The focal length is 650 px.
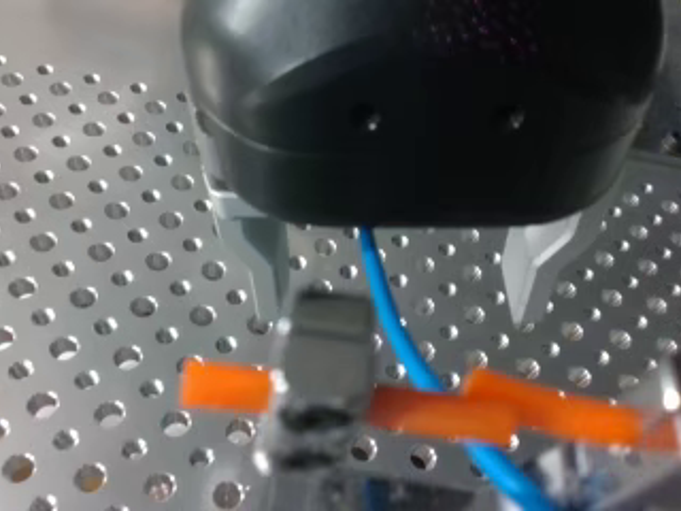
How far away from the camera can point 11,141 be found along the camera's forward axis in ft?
0.85

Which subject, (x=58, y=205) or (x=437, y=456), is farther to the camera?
(x=58, y=205)

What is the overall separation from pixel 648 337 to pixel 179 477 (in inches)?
7.28

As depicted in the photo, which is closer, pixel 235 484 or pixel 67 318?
pixel 235 484

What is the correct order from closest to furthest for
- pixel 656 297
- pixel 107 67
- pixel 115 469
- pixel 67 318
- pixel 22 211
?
pixel 115 469
pixel 67 318
pixel 22 211
pixel 656 297
pixel 107 67

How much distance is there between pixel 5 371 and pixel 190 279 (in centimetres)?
6.5

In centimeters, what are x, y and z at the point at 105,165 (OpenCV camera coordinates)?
(-9.3, -3.6, 26.0)

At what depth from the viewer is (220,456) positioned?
0.20 m

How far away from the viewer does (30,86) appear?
0.913 feet

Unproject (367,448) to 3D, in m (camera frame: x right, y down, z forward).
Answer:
(0.009, 0.063, 0.209)

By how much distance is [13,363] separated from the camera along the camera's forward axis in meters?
0.20

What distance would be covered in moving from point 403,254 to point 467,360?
51 mm

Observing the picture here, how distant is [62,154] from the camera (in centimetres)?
25.9

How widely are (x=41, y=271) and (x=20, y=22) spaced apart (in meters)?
0.14

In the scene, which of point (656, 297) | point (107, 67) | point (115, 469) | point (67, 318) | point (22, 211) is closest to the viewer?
point (115, 469)

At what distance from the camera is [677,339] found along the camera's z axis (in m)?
0.26

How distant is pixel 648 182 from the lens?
12.32 inches

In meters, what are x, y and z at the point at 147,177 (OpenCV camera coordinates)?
(-0.076, -0.031, 0.260)

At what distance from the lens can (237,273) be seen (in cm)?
24.0

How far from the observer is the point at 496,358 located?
237 millimetres

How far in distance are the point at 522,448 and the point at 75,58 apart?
0.25 meters

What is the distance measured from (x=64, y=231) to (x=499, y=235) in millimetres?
172

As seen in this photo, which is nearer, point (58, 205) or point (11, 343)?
point (11, 343)
